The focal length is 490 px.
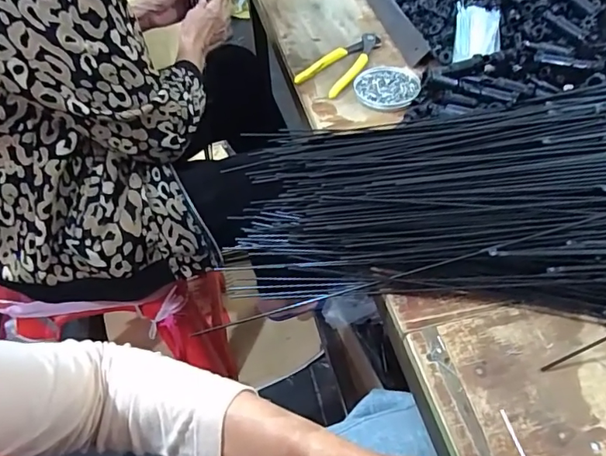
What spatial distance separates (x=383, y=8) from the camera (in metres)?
0.792

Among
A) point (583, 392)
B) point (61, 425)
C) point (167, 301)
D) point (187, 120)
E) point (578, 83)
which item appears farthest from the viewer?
point (167, 301)

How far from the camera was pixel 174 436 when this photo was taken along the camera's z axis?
363 millimetres

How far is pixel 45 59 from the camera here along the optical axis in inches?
21.08

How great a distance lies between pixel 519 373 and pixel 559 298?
3.24 inches

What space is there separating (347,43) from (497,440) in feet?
1.937

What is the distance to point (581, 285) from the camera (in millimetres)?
426

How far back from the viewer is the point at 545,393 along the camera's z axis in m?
0.396

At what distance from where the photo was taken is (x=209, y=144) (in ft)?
3.335

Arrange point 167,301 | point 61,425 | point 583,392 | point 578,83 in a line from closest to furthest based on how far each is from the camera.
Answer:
1. point 61,425
2. point 583,392
3. point 578,83
4. point 167,301

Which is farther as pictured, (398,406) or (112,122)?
(112,122)

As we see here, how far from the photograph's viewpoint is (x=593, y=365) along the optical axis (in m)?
0.410

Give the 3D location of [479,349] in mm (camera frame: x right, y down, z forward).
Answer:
(154, 106, 424)

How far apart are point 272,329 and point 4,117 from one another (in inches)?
31.51

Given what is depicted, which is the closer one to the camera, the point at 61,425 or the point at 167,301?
the point at 61,425

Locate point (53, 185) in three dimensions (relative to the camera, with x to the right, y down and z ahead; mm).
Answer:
(-330, -57, 647)

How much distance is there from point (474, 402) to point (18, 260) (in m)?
0.616

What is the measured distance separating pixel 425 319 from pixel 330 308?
595 millimetres

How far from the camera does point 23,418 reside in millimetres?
319

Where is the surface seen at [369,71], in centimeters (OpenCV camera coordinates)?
(9.5, -22.3, 69.0)

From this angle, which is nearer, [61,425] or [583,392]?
[61,425]

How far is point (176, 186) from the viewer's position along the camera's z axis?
0.735 metres

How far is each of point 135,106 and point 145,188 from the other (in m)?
0.137
